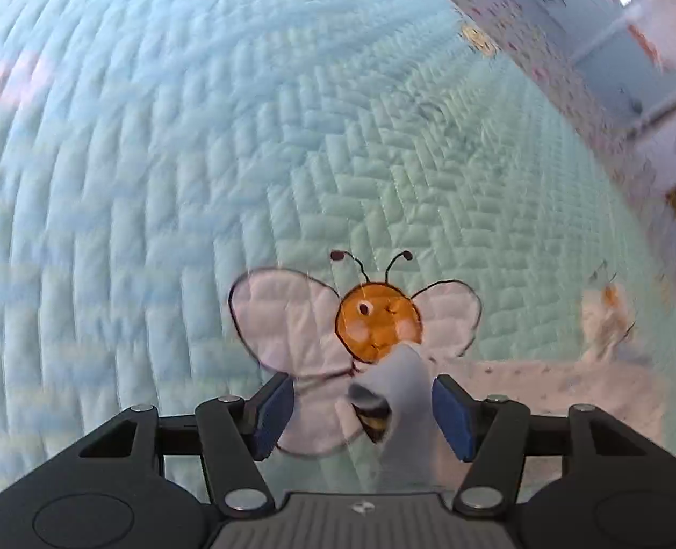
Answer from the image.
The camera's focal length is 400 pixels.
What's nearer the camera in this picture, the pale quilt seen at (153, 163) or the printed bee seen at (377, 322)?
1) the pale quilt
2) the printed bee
1
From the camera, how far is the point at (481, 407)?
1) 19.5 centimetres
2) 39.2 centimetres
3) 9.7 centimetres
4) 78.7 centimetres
3
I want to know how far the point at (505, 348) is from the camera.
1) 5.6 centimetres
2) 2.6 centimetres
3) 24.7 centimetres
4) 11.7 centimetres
3
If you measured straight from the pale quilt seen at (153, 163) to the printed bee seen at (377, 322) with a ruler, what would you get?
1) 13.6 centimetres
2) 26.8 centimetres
1
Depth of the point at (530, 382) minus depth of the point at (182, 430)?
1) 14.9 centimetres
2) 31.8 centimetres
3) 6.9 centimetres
1
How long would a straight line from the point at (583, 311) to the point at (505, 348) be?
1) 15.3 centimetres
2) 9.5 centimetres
1
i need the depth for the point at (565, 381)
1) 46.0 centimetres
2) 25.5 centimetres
2
